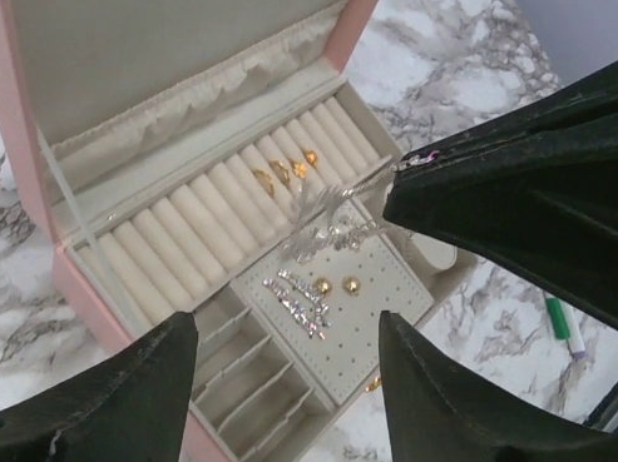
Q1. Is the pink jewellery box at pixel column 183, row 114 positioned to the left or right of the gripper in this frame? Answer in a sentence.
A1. In the photo, the pink jewellery box is found to the left of the gripper.

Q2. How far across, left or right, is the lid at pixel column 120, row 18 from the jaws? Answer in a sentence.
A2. The left-right offset of the lid at pixel column 120, row 18 with respect to the end effector is 2.6 inches left.

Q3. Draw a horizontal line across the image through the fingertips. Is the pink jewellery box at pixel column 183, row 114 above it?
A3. Yes.

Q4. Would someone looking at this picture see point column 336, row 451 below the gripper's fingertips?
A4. Yes.

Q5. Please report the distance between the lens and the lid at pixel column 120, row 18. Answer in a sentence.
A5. In this image, the depth of the lid at pixel column 120, row 18 is roughly 8.2 inches.

